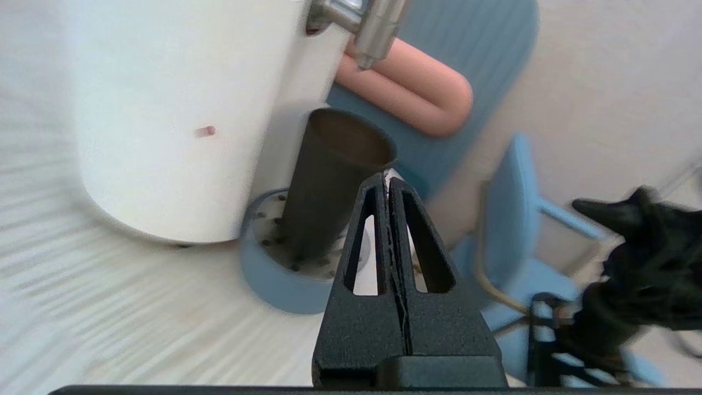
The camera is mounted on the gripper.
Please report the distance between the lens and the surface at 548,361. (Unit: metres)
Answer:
0.492
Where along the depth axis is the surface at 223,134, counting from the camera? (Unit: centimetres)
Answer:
27.3
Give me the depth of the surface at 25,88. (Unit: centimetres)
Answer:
43.5
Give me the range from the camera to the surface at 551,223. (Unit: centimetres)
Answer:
128.0
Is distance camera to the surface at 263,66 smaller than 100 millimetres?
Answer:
no
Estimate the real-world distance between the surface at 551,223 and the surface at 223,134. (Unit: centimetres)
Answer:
130.3
